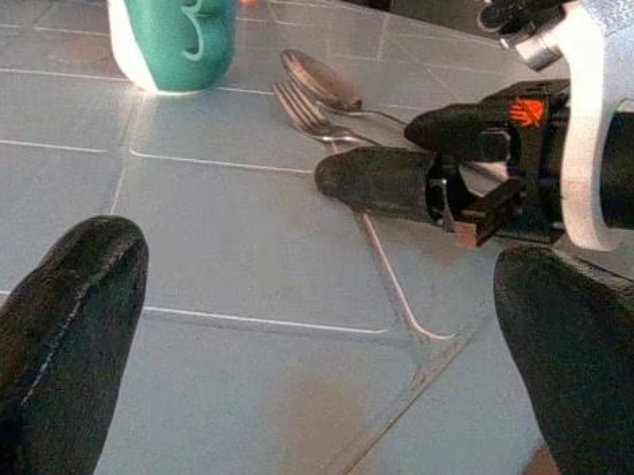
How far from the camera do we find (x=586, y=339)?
0.255ft

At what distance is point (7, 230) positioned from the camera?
198mm

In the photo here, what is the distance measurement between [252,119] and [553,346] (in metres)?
0.253

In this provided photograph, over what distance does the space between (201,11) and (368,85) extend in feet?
0.445

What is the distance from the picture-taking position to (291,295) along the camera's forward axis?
187 millimetres

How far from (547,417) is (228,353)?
0.320 feet

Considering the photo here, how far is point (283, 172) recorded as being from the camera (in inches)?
10.26

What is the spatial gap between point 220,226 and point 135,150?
81 mm

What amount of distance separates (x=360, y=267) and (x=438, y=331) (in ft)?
0.127

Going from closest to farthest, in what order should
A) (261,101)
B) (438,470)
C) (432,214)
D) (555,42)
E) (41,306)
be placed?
1. (41,306)
2. (438,470)
3. (555,42)
4. (432,214)
5. (261,101)

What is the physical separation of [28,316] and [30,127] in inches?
9.82

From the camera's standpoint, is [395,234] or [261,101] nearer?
[395,234]

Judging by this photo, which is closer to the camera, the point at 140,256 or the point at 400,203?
the point at 140,256

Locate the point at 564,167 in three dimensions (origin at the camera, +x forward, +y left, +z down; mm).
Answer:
(189, -84, -24)

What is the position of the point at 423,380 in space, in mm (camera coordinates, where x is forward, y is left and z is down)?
(162, -31, 42)

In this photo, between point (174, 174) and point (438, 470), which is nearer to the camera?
point (438, 470)

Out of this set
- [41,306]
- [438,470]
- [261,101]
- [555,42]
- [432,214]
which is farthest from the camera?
[261,101]

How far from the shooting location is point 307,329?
0.572ft

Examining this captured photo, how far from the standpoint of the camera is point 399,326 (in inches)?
7.10

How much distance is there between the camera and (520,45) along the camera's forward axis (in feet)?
0.607

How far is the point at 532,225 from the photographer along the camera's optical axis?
207 millimetres

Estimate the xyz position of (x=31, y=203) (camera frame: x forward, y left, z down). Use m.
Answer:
(0.215, 0.117, -0.014)

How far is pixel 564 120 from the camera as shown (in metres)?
0.189
